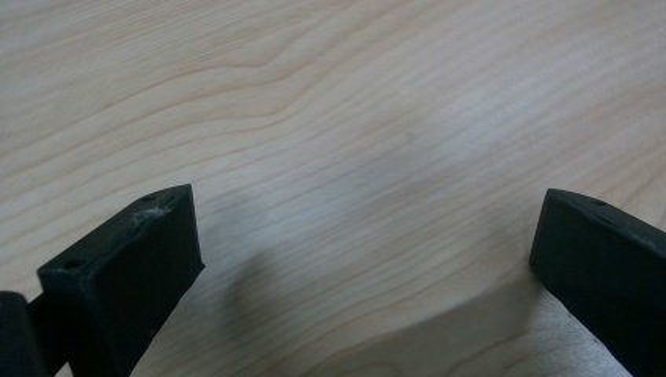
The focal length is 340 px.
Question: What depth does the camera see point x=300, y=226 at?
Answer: Roughly 4.4 in

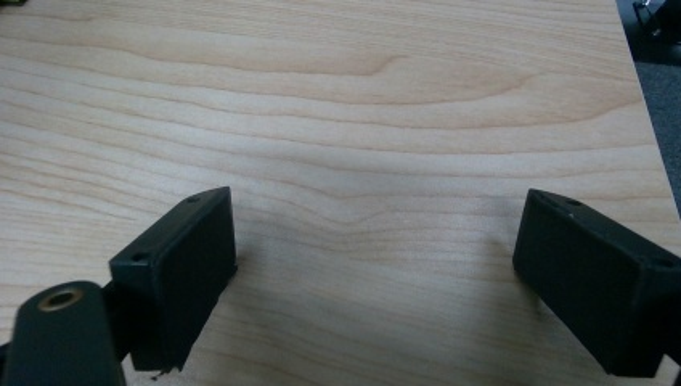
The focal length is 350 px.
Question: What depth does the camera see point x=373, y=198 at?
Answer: Roughly 4.3 in

